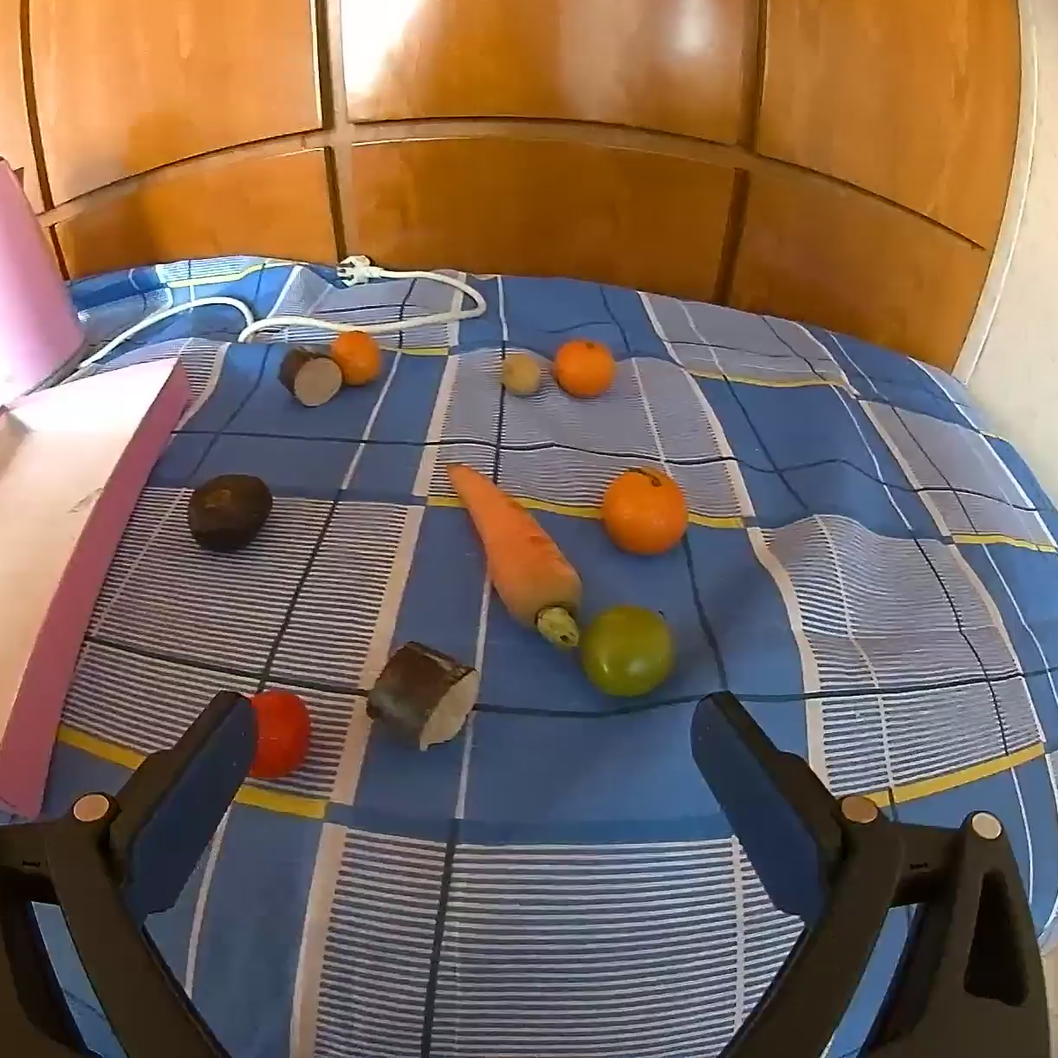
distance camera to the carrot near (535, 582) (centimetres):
19.3
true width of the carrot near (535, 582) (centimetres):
2.7
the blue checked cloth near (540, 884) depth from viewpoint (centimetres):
13.3
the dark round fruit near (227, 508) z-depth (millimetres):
225
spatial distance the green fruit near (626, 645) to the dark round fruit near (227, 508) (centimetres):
17.9
